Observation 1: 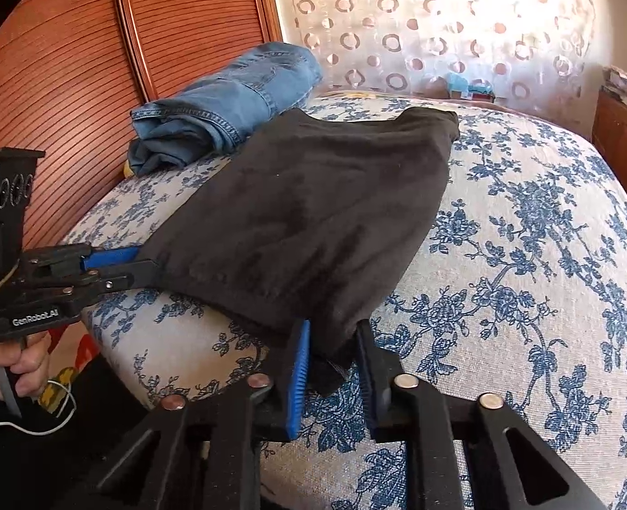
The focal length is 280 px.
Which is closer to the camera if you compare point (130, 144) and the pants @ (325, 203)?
pants @ (325, 203)

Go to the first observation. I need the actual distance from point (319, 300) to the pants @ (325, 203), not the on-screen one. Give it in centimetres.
7.4

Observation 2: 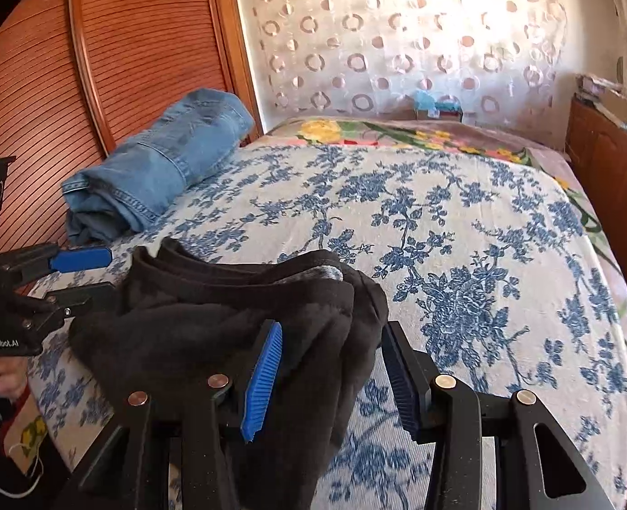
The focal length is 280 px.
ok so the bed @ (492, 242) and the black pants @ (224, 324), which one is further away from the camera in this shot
bed

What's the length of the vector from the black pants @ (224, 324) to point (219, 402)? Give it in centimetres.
8.6

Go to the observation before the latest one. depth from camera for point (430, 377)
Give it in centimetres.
11.1

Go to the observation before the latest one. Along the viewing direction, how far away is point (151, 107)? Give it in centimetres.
30.6

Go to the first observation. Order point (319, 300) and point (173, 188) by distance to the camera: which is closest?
point (319, 300)

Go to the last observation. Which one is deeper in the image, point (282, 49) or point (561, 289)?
point (282, 49)

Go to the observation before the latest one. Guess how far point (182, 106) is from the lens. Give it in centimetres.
29.8

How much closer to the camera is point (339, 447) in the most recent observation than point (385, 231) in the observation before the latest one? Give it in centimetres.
4.3

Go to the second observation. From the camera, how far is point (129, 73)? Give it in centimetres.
66.9

